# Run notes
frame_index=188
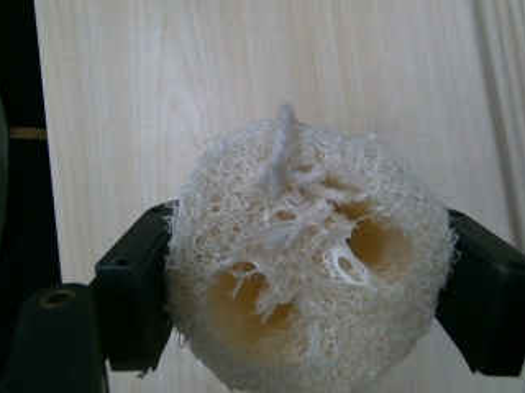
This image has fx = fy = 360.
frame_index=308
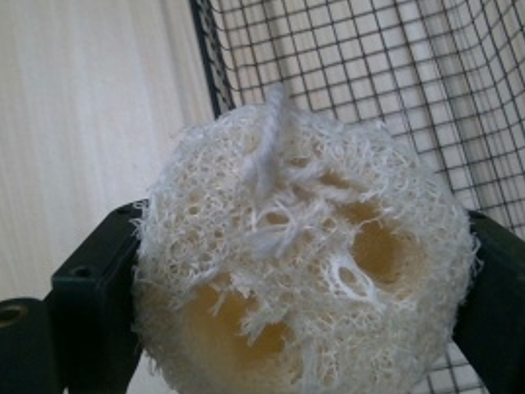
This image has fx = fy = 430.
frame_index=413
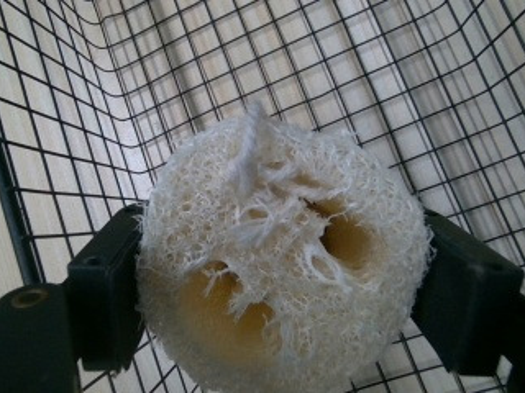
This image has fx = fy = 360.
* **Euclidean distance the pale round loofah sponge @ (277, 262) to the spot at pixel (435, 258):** 35 mm
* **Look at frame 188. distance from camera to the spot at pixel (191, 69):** 170 mm
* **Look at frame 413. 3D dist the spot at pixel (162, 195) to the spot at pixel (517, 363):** 68 mm
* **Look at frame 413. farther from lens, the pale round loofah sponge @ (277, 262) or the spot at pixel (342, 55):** the spot at pixel (342, 55)
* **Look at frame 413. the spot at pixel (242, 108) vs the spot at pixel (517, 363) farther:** the spot at pixel (242, 108)
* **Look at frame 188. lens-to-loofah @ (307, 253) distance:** 61 mm
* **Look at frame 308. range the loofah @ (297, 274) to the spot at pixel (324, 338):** 11 mm
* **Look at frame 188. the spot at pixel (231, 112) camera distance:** 166 mm
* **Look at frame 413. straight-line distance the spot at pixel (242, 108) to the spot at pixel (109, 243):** 102 mm
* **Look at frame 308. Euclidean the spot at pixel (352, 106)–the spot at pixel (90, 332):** 215 mm
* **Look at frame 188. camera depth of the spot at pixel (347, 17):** 161 mm
